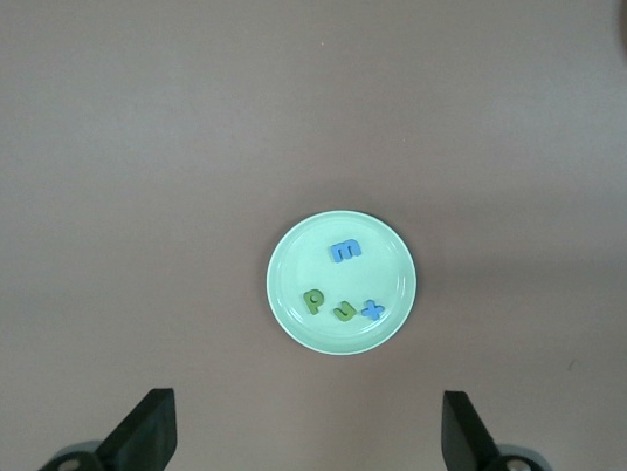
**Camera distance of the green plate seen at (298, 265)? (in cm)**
62.5 cm

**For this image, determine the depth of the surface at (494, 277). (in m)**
0.622 m

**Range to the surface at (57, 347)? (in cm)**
66.0 cm

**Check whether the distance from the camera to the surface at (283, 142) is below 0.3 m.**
no

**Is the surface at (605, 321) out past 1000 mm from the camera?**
no

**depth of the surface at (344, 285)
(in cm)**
62.7 cm

